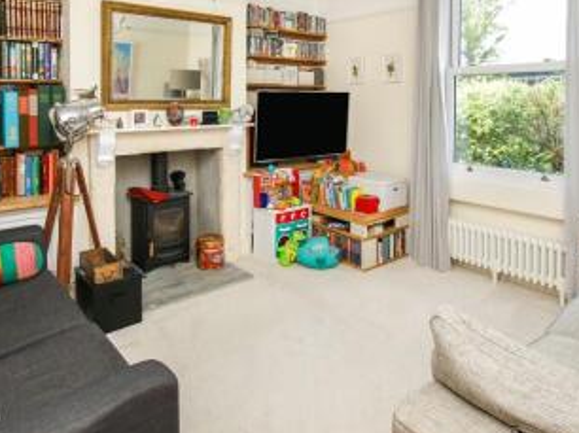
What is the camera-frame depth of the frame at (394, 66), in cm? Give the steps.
Edges: (392, 54), (392, 83)
Physical span across the line of sight ≈ 28.1 cm
Span in the image = 83 - 54 = 29 px
Focal length ≈ 370 px
Depth = focal length · physical span / span in the image = 370 · 28.1 / 29 = 358.5 cm
